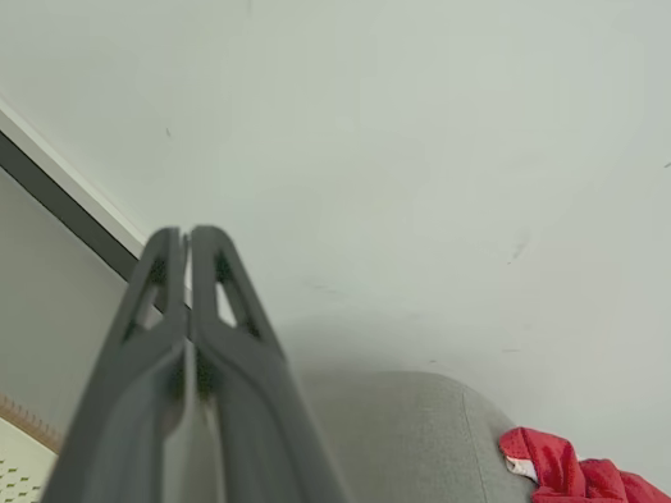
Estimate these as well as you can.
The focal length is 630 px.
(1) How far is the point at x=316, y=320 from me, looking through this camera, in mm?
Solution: roughly 866 millimetres
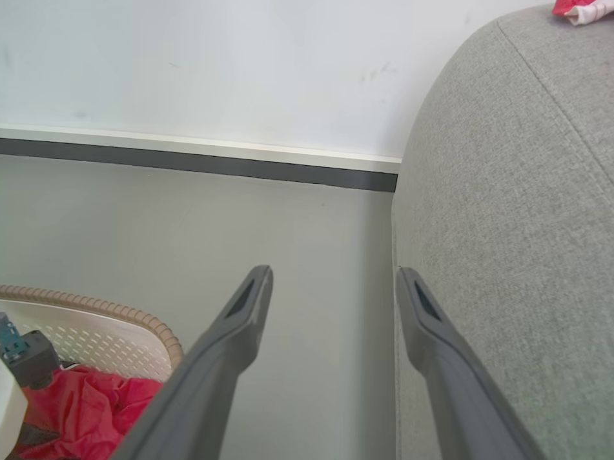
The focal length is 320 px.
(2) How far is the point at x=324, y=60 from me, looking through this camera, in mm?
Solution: roughly 438 millimetres
